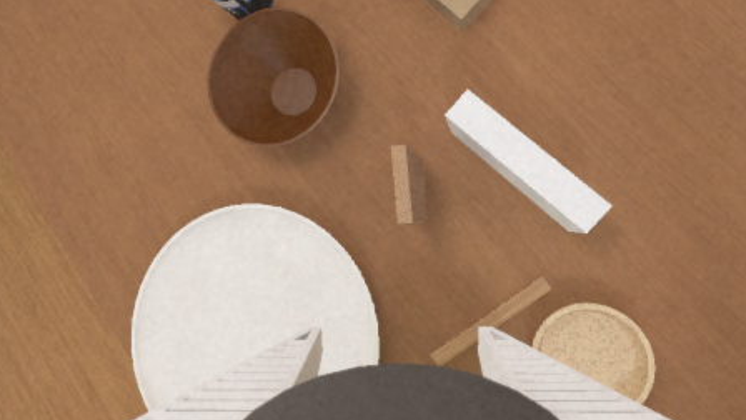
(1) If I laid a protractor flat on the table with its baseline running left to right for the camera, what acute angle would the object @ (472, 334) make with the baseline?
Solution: 36 degrees
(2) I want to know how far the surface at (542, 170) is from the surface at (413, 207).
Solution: 10.6 cm
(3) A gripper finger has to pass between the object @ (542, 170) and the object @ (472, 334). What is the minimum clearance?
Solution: 4.9 cm
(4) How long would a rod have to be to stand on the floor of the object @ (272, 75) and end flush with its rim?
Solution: 5.2 cm
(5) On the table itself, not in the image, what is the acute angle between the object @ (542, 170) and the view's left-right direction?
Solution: 42 degrees
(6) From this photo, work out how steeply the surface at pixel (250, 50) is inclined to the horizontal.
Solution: 52 degrees
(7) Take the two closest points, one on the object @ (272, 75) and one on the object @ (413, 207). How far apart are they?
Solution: 8.1 cm
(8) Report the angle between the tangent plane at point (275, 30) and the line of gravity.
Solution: 37 degrees
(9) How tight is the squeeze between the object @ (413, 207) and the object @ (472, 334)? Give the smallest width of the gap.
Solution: 10.4 cm
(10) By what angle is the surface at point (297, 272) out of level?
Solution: 0 degrees
